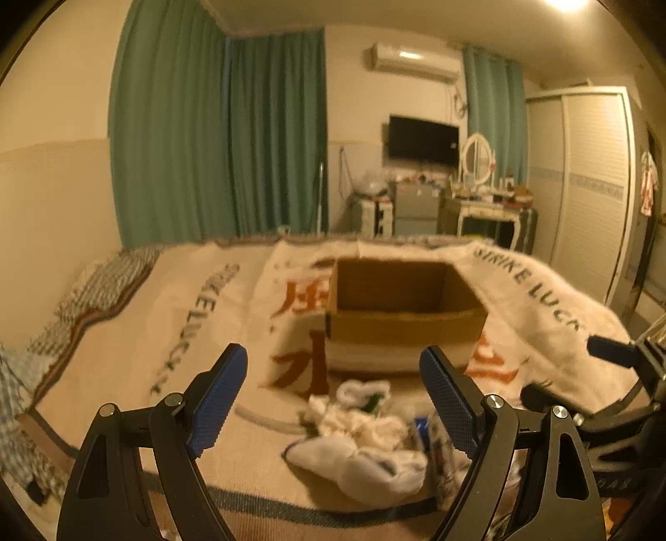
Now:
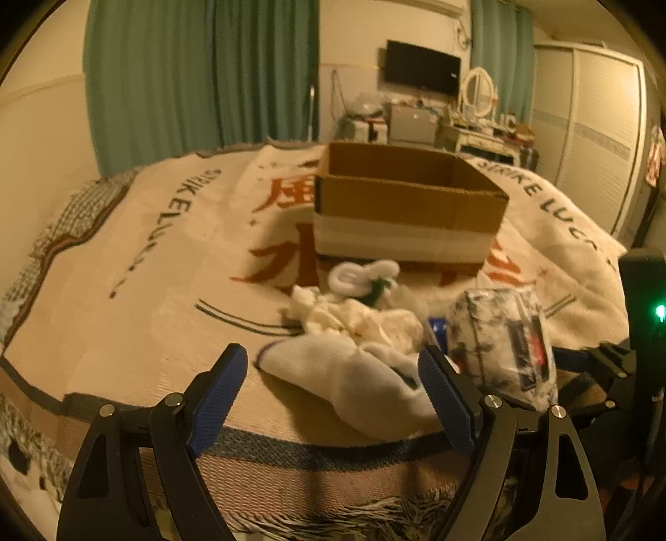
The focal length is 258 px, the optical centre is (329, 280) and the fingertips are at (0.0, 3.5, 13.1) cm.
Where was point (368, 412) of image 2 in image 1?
[362, 489]
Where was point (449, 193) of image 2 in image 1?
[433, 320]
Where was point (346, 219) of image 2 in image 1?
[351, 345]
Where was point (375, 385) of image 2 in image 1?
[366, 474]
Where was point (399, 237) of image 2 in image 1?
[394, 356]
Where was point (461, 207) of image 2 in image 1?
[444, 329]
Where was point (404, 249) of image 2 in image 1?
[398, 364]
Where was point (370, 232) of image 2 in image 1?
[370, 353]
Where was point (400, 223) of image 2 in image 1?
[394, 346]
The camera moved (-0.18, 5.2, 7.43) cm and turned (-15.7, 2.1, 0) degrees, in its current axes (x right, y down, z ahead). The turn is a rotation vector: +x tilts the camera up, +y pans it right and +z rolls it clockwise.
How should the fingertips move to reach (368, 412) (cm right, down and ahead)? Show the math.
Match in image 1: (362, 489)
Lens distortion: too large to triangulate
Depth ≈ 13.1 cm
Right of the camera ≈ 2.2 cm
Down from the camera ≈ 7.5 cm
Offset = (right, down, depth) - fingertips = (2.2, 7.5, 13.1) - (0.0, 3.5, 13.1) = (2.2, 4.0, 0.0) cm
Between the fingers? no
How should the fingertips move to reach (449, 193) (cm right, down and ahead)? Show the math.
Match in image 1: (433, 320)
Lens distortion: too large to triangulate
Depth ≈ 22.4 cm
Right of the camera ≈ 11.8 cm
Down from the camera ≈ -8.6 cm
Offset = (right, down, depth) - fingertips = (11.8, -8.6, 22.4) - (0.0, 3.5, 13.1) = (11.8, -12.1, 9.3) cm
Between the fingers? no
